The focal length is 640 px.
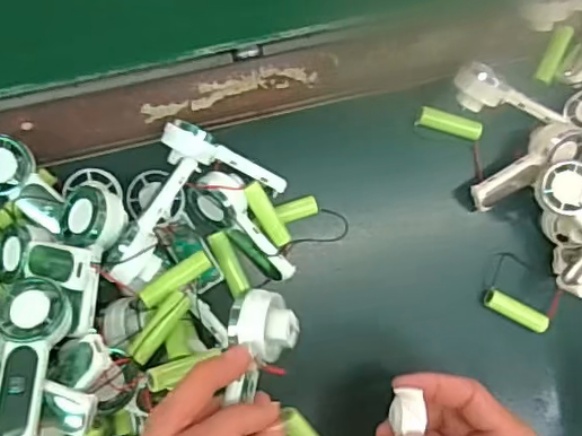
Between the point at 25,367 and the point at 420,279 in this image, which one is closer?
the point at 25,367

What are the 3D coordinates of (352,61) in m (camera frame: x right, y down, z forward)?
(0.048, -0.123, 0.501)

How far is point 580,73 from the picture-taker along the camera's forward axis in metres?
0.504

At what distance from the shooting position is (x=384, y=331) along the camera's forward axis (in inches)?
20.23

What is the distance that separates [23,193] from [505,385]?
38.7 cm

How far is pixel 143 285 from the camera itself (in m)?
0.407

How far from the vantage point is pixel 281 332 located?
0.351 metres

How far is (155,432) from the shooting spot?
30.8 cm

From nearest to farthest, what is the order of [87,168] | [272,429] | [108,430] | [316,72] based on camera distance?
[272,429] < [108,430] < [87,168] < [316,72]

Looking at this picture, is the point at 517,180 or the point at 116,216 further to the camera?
the point at 517,180

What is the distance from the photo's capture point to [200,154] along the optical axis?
0.445 meters

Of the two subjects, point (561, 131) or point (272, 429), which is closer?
point (272, 429)

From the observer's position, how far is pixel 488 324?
1.664 ft

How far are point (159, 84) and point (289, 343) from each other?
22.7 cm

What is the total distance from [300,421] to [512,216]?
0.828 ft

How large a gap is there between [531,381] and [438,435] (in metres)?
0.122

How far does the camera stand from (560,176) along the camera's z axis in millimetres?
464

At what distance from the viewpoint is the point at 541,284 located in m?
0.513

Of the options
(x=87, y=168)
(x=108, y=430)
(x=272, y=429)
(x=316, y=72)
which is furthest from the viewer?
(x=316, y=72)

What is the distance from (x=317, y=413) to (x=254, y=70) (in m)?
0.273

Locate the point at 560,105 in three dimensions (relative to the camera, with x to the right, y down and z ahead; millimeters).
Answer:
(211, -88, 504)

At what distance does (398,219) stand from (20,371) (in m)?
0.294

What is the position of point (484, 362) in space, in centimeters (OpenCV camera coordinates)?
(15.3, 11.4, 50.7)
